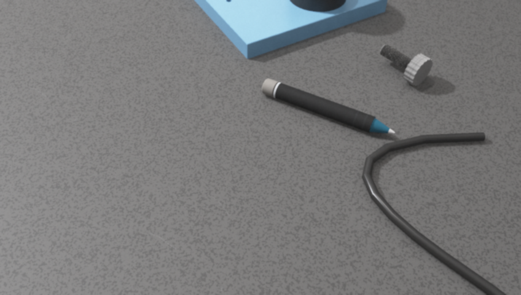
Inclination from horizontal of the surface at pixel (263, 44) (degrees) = 90
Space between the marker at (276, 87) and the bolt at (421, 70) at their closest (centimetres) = 5.3
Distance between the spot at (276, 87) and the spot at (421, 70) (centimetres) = 11.4
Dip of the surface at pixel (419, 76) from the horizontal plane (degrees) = 90
